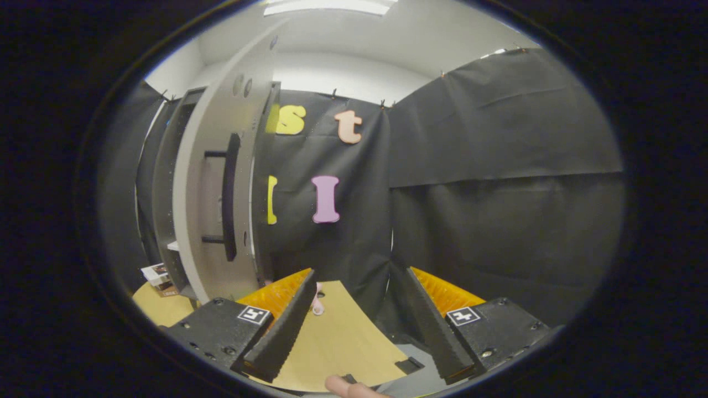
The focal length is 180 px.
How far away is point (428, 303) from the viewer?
0.086 metres

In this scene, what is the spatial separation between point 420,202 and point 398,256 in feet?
1.431

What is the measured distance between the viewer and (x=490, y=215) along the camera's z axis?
50.8 cm

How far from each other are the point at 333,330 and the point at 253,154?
725 millimetres

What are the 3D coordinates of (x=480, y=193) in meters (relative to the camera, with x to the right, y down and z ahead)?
(0.450, -0.033, 0.547)

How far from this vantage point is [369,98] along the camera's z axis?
1.191 metres

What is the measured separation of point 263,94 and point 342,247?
993 mm

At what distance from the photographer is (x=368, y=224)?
1.102 meters

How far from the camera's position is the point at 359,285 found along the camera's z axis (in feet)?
3.555

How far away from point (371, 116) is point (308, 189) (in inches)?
27.93

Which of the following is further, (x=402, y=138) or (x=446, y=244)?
(x=402, y=138)

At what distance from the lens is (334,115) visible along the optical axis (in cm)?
103.9

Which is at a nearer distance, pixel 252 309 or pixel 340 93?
pixel 252 309

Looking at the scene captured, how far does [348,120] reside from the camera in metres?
1.066

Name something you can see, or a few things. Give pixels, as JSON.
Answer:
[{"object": "grey shoe cabinet", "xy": [165, 182]}, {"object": "light wooden tabletop", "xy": [343, 338]}, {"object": "small printed box", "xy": [156, 275]}, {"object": "long dark vertical handle", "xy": [230, 196]}]

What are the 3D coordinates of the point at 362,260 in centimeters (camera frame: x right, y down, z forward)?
(1.9, 44.4, 109.9)

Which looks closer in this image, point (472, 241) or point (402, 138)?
point (472, 241)

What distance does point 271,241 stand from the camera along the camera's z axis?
925 millimetres
